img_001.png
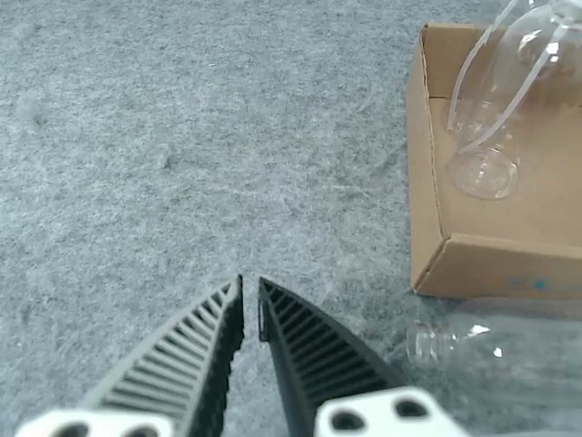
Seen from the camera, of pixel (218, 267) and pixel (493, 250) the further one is pixel (218, 267).
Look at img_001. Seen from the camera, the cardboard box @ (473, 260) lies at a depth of 19.6 cm.
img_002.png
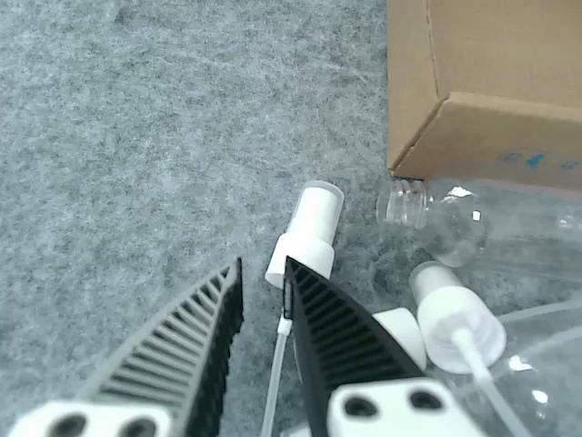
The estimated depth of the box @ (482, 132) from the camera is 13.5 cm.
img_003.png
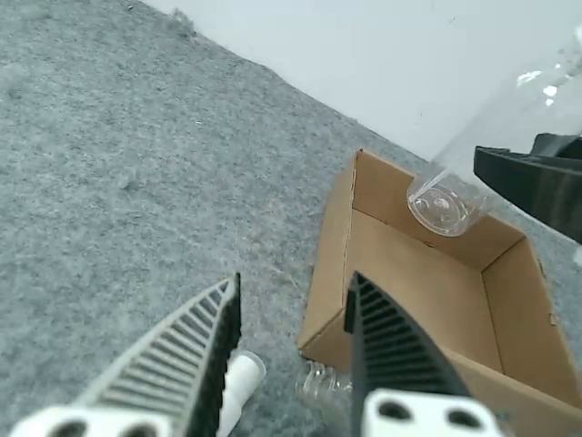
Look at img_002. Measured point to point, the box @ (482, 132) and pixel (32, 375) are 16.3 cm apart.
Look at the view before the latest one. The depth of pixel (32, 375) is 13.0 cm.
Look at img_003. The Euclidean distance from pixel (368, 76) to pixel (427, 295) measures 27.1 cm.
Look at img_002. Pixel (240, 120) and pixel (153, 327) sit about 9.1 cm from each other.
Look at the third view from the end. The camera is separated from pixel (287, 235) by 27.0 cm.
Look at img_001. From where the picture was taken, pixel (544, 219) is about 27.6 cm away.
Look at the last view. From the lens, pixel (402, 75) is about 48.8 cm away.
